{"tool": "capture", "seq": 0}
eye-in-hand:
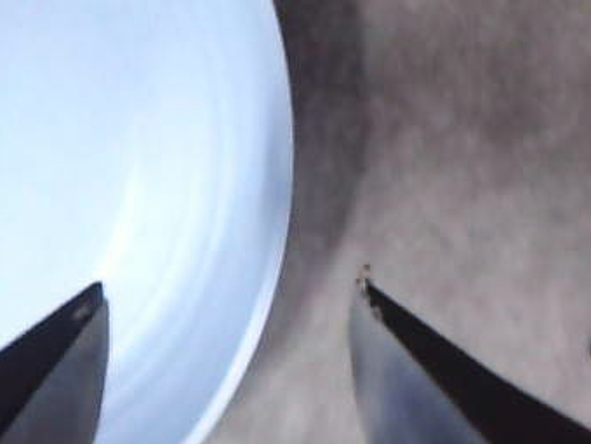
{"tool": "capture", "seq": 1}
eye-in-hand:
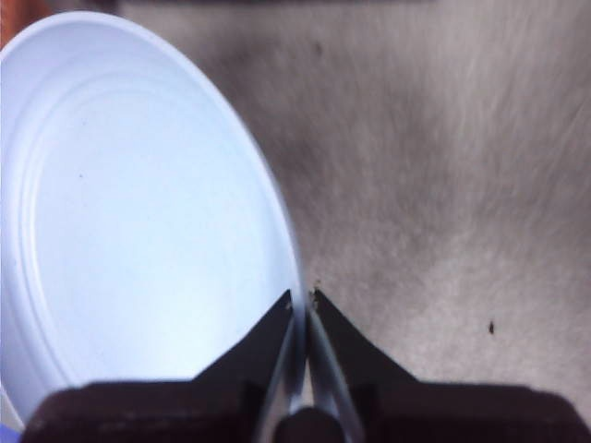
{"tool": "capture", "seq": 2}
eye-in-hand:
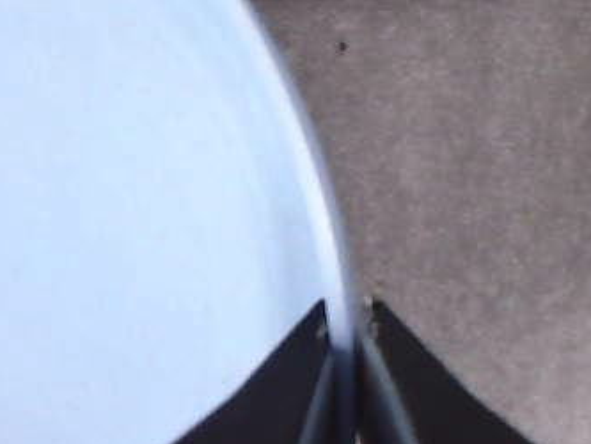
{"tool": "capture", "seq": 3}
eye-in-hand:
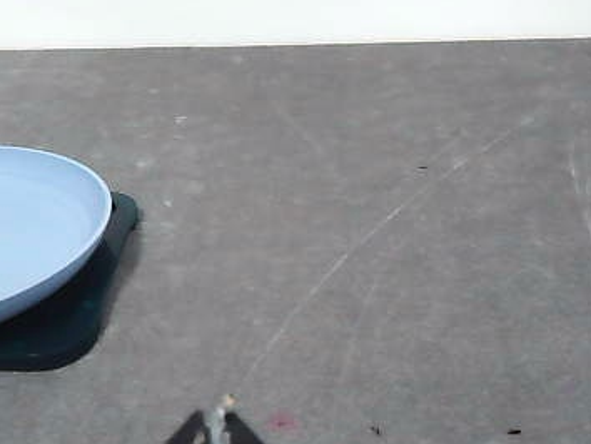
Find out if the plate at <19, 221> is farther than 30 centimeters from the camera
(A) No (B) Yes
B
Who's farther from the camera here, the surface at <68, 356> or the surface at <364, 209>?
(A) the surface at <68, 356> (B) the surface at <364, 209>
B
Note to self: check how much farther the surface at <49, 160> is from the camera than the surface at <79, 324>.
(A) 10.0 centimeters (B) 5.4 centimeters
A
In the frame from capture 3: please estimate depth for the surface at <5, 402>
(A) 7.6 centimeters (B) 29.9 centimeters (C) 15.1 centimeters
B
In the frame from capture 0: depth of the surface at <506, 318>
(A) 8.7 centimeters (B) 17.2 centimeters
B
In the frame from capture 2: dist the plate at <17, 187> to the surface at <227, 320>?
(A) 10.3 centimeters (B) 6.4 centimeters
B
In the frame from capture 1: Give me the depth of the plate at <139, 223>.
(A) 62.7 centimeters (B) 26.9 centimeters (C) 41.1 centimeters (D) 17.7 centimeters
D
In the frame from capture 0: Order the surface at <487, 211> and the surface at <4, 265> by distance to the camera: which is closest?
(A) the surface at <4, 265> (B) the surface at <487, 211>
B
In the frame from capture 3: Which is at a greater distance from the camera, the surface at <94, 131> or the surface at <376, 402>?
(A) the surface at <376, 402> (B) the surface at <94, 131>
B
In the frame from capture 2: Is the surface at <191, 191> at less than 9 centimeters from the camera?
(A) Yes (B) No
B
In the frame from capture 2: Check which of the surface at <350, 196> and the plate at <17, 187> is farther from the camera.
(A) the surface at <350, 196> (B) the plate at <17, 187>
A
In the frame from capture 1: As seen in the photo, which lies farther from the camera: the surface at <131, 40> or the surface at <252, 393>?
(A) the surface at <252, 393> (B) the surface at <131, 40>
B
